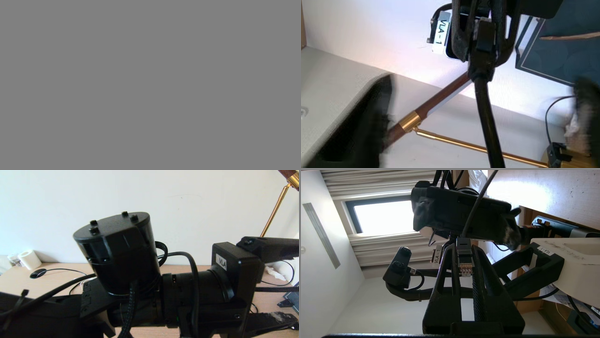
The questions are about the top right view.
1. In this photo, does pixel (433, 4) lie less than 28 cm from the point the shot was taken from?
No.
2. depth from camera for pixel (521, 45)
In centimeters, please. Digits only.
58.7
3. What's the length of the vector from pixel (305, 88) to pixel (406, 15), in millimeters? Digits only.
320
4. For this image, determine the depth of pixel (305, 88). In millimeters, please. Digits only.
696
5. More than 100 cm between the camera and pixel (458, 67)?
No.
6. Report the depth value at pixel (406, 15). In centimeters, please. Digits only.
69.6
